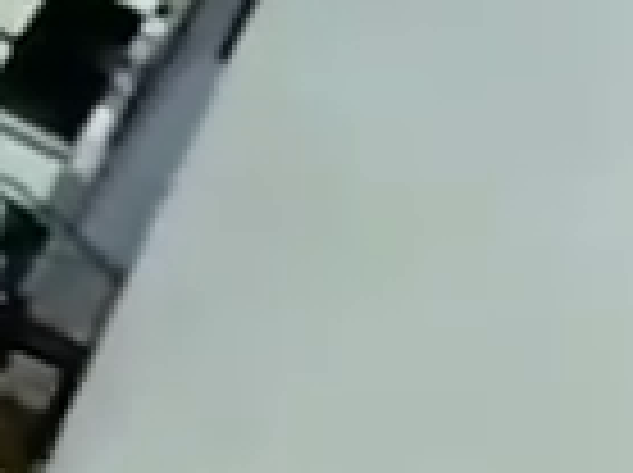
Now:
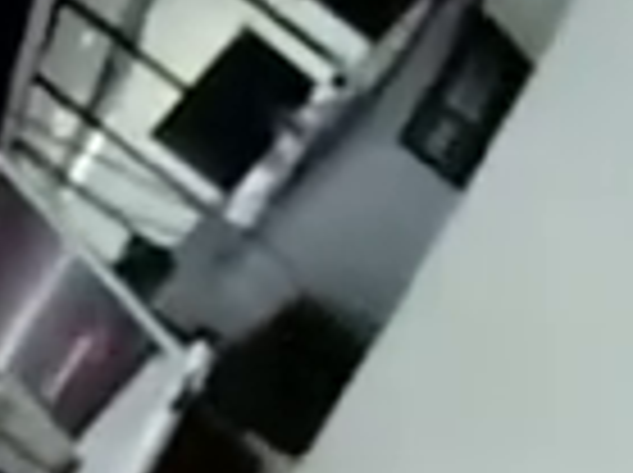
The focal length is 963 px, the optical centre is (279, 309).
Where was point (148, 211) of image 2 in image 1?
[17, 176]
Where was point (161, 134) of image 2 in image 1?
out of view
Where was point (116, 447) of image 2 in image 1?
out of view
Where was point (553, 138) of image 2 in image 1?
[287, 10]
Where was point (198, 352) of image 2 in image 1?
out of view
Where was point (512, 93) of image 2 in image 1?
out of view
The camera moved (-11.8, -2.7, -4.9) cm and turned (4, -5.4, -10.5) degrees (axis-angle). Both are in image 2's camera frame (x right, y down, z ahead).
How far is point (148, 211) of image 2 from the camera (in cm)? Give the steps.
Same point in image 1: (17, 176)
Lens distortion: too large to triangulate
Estimated depth ~ 562.8 cm
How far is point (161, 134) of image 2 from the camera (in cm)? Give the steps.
Same point in image 1: out of view, so can't triangulate
Estimated depth ~ 298.8 cm
